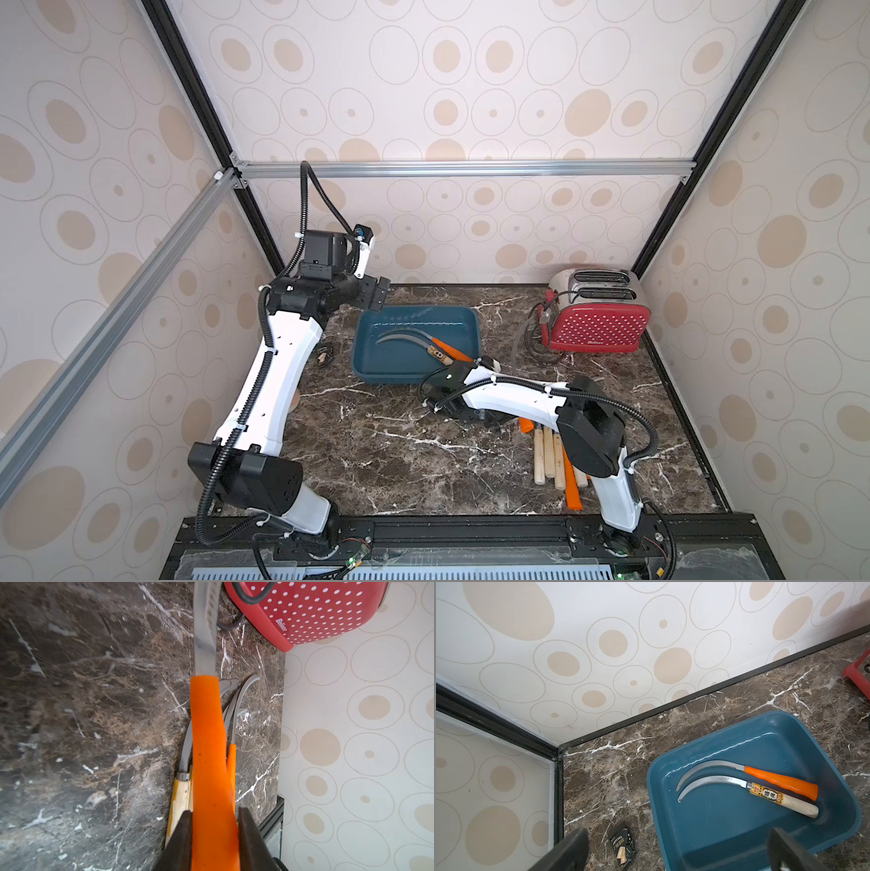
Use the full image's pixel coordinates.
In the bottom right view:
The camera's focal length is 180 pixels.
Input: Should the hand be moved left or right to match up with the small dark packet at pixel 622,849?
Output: left
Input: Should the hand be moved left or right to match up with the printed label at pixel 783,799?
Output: right
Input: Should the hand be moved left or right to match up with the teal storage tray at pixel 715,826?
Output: right
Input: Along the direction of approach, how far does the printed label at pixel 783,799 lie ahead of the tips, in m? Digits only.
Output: 0.212
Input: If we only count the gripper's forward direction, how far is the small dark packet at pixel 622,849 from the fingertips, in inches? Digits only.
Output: 7.1
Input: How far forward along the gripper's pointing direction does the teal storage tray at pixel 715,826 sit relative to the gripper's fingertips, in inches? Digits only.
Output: 8.0
